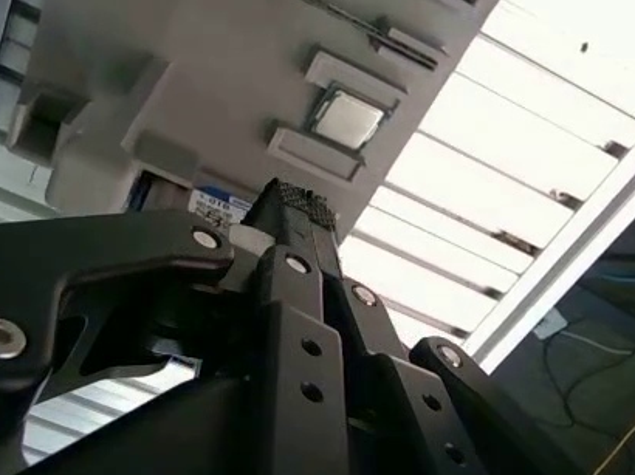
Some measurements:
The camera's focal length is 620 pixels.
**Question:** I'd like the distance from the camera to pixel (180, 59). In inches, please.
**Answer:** I'd say 13.3 inches.

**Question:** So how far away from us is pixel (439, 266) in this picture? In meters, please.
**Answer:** About 0.430 meters from the camera.

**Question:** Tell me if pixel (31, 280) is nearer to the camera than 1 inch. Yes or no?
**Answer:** No

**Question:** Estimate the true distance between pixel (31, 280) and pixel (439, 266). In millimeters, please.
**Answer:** They're about 369 millimeters apart.

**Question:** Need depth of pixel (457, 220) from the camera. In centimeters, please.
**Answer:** 41.2 centimeters from the camera.

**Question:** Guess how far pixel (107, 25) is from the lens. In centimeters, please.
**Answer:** 32.8 centimeters.

